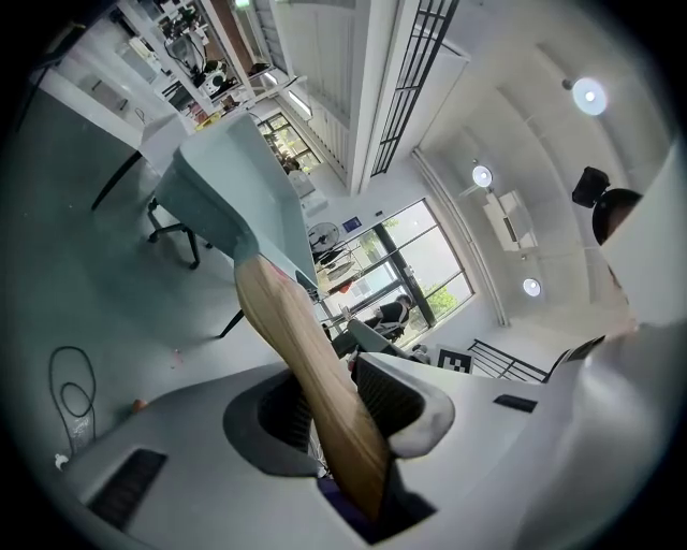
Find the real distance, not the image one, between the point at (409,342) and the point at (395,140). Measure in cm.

526

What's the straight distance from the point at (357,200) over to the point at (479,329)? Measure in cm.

547

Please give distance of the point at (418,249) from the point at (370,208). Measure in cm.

179

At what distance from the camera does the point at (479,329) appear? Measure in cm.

412

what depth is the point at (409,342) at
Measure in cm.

438

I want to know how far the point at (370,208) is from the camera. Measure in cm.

419

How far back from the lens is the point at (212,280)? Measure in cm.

118

